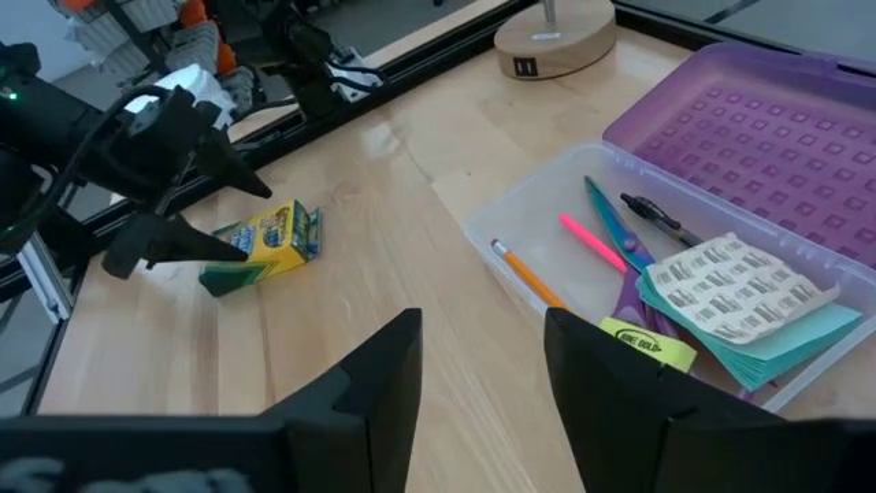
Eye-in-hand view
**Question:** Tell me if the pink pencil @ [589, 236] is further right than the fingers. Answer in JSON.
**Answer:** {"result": true}

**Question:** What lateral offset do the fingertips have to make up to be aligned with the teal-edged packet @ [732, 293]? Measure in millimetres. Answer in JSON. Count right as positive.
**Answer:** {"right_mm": 147}

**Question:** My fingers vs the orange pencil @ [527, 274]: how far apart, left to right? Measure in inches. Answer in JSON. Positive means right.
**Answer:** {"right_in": 2.0}

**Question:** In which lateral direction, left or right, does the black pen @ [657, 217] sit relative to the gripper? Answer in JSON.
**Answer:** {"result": "right"}

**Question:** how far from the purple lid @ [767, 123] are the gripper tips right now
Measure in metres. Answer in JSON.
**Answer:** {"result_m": 0.349}

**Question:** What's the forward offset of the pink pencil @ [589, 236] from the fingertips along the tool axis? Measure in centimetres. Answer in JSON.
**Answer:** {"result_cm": 20.6}

